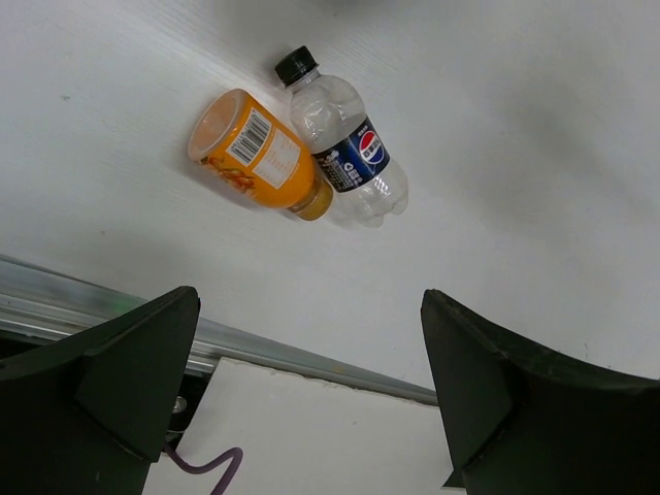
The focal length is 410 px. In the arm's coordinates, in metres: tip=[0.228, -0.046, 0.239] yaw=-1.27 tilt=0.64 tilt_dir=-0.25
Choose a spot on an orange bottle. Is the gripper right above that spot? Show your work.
Orange bottle: pixel (239, 141)
Going straight down, the gripper lands at: (223, 185)
Error right in the picture ≈ 0.005 m
Error up in the picture ≈ 0.042 m
Picture right, in the arm's axes = (cos(yaw), sin(yaw)) = (cos(-1.27), sin(-1.27)) = (0.296, -0.955)
Picture up, in the arm's axes = (-sin(yaw), cos(yaw)) = (0.955, 0.296)
Move = error right × picture right + error up × picture up = 0.005 × (0.296, -0.955) + 0.042 × (0.955, 0.296) = (0.042, 0.008) m
Goal = tip + move = (0.228, -0.046) + (0.042, 0.008) = (0.270, -0.038) m
Distance to move = √(0.042² + 0.008²) = 0.043 m
Lined up (within 0.02 m)? 0.043 ≥ 0.02, so no
